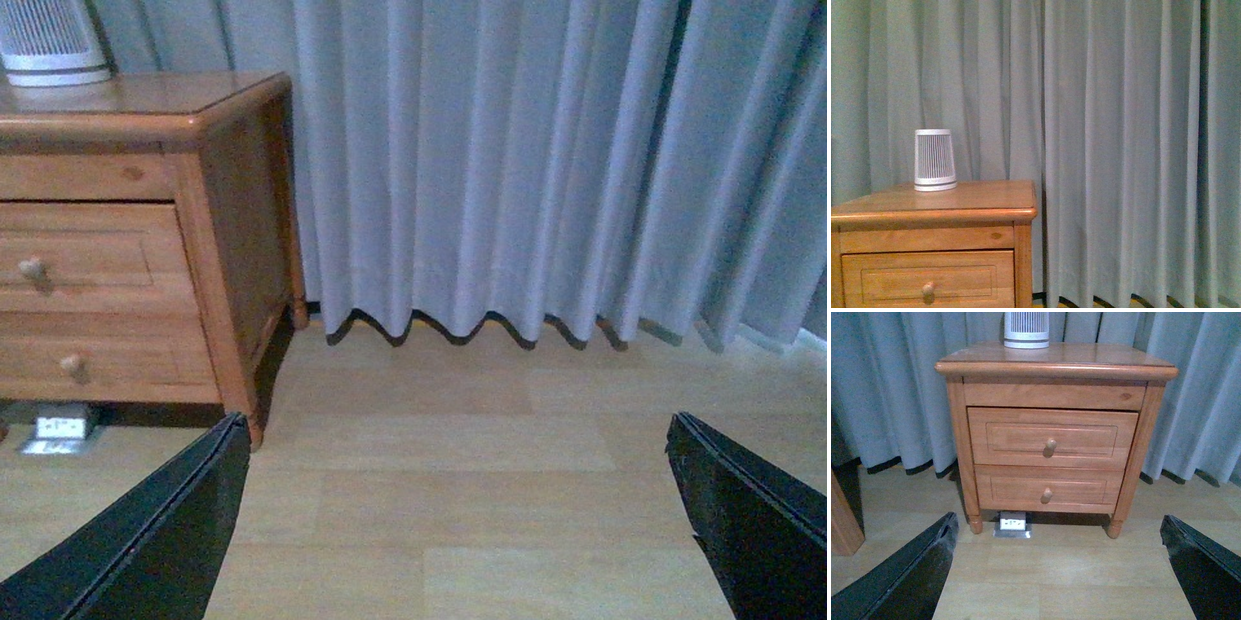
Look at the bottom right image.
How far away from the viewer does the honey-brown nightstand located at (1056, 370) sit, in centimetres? About 46 cm.
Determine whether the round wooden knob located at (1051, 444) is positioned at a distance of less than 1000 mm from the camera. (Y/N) Y.
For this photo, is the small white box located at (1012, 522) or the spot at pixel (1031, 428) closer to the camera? The spot at pixel (1031, 428).
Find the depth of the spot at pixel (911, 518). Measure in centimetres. About 81 cm.
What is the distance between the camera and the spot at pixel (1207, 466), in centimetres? About 97 cm.
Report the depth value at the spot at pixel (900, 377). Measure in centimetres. About 76 cm.
